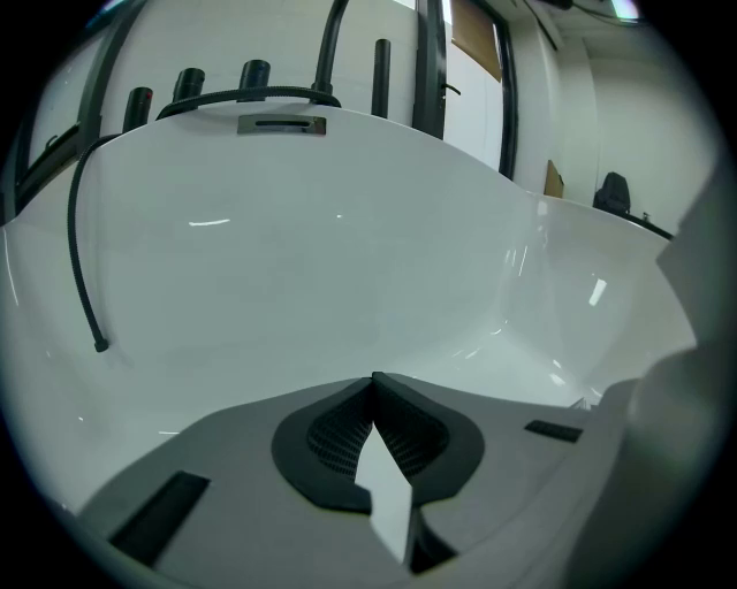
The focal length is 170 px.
- depth check: the spot at <293, 220> vs the bare tub wall at <344, 264>, which is farther
- the bare tub wall at <344, 264>
- Work out how far the spot at <387, 159> is from the camera's viewpoint. (in m)
- 0.217m
- Tell me which of the spot at <424, 354> and the spot at <339, 433> is more distant from the lens.
- the spot at <424, 354>
- At what distance from the camera does the spot at <480, 169> appear in m?
- 0.300m
